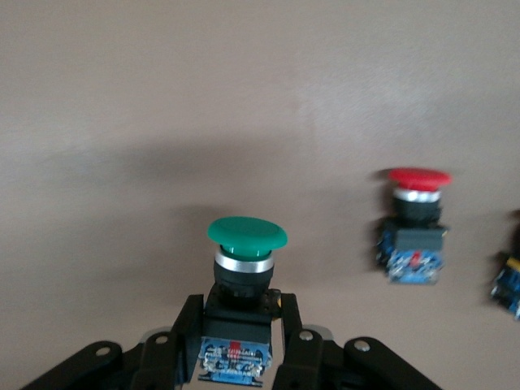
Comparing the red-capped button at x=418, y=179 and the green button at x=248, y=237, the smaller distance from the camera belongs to the green button.
